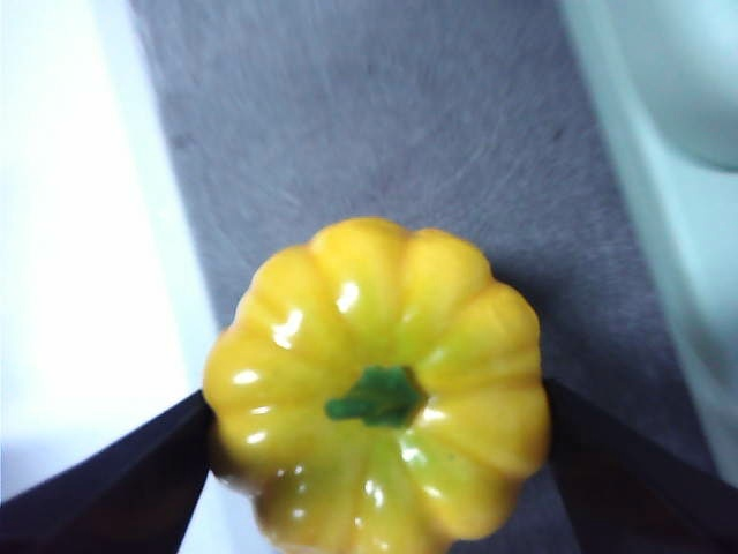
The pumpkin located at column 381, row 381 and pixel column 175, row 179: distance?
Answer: approximately 153 millimeters
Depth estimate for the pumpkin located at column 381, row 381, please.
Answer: approximately 98 millimeters
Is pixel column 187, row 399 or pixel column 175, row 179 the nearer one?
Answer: pixel column 187, row 399
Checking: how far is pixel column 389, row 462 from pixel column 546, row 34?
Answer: approximately 166 millimeters
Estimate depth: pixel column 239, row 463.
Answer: approximately 97 millimeters
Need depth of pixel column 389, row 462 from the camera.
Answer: approximately 96 millimeters
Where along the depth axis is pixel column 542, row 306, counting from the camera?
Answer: approximately 183 millimeters
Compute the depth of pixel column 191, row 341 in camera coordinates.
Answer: approximately 205 millimeters
